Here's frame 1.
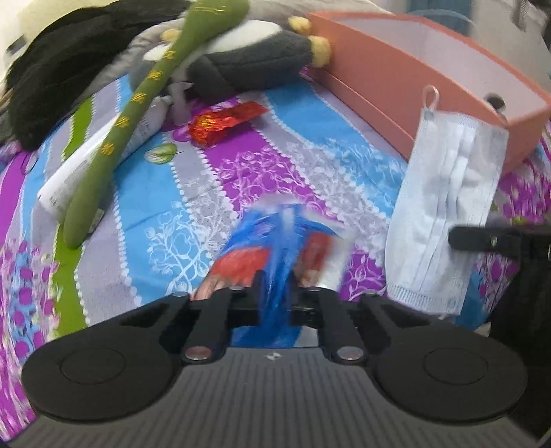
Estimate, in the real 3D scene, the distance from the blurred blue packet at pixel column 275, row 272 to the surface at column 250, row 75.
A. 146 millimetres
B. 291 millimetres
B.
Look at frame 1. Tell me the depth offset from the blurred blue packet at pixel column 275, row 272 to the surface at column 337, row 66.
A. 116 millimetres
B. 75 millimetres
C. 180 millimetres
C.
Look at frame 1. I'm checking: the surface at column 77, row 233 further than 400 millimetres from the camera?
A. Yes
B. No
B.
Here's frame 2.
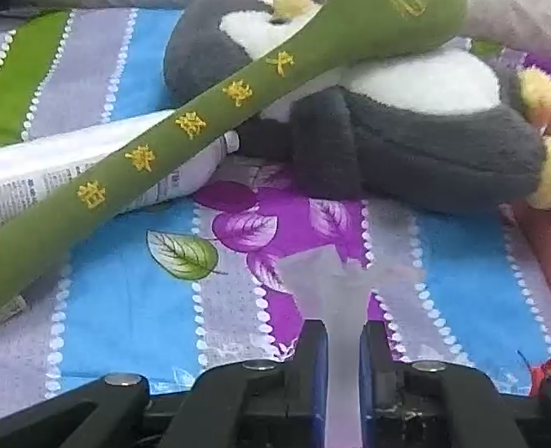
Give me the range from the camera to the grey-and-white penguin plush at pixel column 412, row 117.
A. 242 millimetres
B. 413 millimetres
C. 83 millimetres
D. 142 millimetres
B.
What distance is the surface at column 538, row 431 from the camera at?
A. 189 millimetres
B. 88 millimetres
B.
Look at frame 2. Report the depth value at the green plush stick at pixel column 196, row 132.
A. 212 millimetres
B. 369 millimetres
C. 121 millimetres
B.
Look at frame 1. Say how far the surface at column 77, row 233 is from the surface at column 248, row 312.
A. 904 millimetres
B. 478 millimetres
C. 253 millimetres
C.
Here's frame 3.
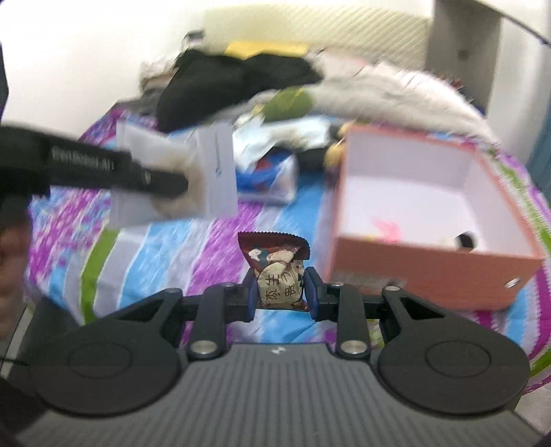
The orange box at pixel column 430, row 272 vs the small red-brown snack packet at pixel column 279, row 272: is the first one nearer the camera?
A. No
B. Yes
A.
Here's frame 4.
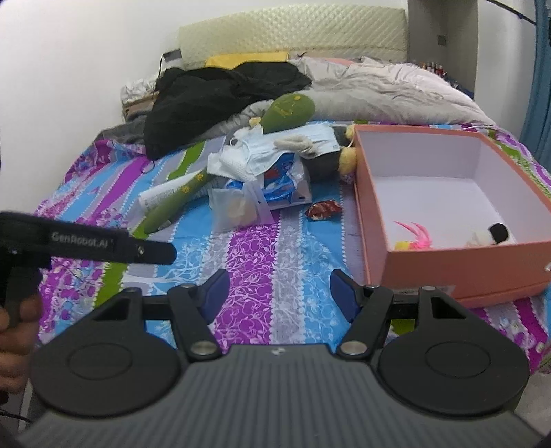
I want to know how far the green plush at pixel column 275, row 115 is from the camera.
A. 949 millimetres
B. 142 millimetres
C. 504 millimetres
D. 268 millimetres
C.
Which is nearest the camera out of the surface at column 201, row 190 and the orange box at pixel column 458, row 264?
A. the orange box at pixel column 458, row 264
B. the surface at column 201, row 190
A.
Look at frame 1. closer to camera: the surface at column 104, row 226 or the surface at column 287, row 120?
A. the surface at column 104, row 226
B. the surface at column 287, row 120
A.
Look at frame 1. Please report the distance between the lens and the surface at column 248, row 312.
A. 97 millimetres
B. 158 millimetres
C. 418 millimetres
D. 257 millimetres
A.
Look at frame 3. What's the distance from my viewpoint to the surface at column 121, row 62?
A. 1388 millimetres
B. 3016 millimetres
A.
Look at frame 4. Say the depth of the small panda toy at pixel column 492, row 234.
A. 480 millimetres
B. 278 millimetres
B.
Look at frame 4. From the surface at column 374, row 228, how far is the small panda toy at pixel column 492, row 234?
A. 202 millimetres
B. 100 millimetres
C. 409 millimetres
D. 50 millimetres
A.
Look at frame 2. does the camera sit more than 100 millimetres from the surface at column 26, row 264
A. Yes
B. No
A.
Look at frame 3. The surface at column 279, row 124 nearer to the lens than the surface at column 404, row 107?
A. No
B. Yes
B.
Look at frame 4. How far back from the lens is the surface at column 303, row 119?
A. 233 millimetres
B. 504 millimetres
B.
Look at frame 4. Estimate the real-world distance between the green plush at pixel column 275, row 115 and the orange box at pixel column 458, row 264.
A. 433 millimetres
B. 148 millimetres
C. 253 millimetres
A.
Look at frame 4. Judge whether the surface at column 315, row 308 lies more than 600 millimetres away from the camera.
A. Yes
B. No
B.
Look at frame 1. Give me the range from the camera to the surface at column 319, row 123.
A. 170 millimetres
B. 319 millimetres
B.
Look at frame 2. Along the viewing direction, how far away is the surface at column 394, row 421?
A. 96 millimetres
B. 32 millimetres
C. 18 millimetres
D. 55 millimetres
A.
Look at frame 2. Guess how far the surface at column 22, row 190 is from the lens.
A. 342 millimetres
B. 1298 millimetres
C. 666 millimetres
A.
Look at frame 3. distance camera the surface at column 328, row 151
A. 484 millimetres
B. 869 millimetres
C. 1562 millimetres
A.
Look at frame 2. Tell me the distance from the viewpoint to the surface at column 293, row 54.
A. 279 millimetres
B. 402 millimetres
B.
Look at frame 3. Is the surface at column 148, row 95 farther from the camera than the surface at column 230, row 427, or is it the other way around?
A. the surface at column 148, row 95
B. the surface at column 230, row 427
A.
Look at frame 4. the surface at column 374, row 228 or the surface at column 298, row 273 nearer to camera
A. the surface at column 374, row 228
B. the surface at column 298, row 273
A.
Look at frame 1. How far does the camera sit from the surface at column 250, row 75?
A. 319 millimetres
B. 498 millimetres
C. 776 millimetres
A.
